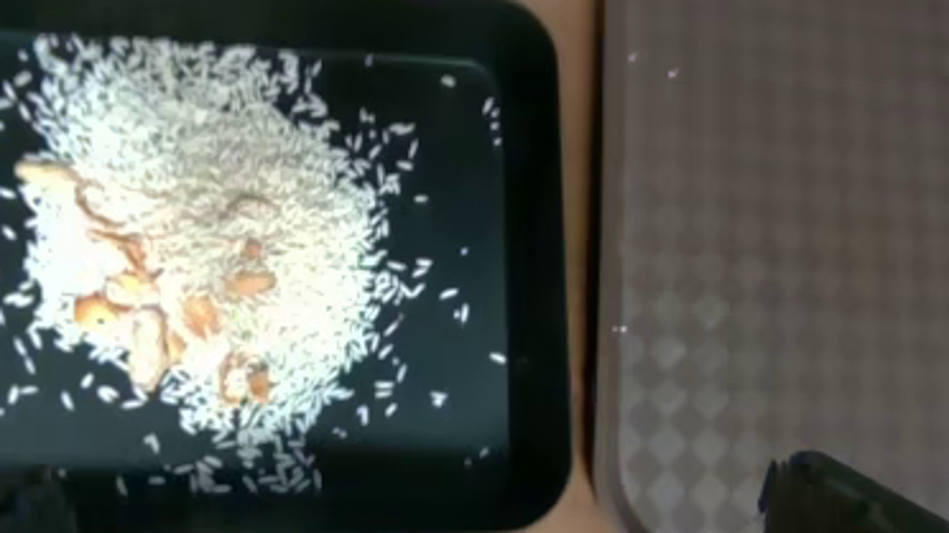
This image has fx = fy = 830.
- nearest to gripper (the brown tray at (909, 169) | the black tray at (457, 467)): black tray
